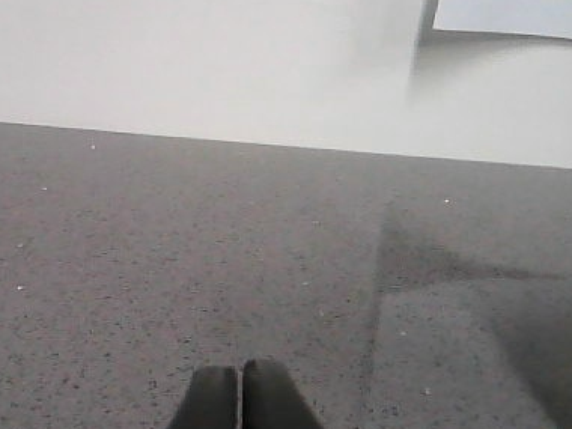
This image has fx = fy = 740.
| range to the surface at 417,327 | 40 cm |
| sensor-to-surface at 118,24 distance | 64 cm |
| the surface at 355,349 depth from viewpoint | 37 cm |
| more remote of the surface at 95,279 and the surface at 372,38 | The surface at 372,38 |
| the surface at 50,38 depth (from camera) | 64 cm |
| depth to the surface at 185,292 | 40 cm |
